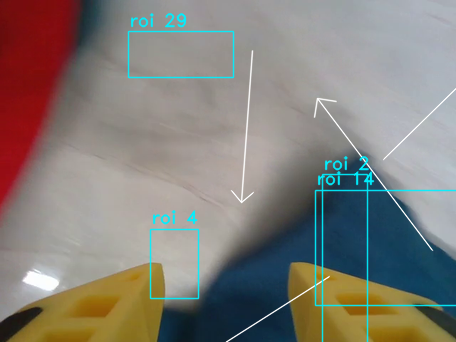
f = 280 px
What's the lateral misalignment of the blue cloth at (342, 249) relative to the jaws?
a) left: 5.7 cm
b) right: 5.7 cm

b)

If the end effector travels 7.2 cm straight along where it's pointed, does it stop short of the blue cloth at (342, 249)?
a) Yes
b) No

b)

